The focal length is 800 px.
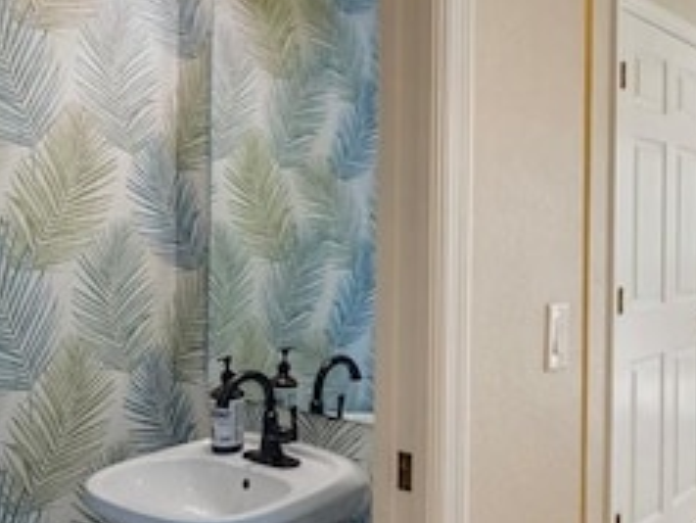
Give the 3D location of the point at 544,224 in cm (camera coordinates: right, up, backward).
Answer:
(36, 7, -142)

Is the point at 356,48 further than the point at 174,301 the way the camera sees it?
No

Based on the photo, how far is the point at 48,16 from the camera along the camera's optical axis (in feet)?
6.91

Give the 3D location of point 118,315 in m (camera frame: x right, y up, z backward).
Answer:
(-0.59, -0.14, -2.25)

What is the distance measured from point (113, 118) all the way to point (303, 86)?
1.75 feet

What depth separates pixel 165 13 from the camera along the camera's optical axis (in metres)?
2.32

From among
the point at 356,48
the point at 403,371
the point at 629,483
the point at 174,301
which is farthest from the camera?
the point at 629,483

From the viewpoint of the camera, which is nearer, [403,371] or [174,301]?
[403,371]

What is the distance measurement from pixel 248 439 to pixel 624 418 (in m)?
1.36

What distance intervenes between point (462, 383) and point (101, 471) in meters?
1.13

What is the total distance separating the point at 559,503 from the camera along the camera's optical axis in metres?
1.49

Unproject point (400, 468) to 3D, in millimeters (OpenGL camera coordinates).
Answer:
(90, -318, -1238)

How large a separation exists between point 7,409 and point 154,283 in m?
0.48

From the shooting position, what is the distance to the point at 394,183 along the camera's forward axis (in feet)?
4.06

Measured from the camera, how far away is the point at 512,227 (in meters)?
1.34

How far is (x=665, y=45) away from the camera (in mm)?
2942

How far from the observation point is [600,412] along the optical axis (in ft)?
8.62

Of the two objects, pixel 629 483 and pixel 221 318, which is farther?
pixel 629 483

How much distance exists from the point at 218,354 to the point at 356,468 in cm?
62

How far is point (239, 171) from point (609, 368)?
1390 millimetres

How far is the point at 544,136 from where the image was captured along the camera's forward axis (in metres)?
1.42

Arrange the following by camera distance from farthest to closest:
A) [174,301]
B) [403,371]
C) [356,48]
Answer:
[174,301]
[356,48]
[403,371]

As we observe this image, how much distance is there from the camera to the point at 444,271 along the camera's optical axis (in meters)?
1.21
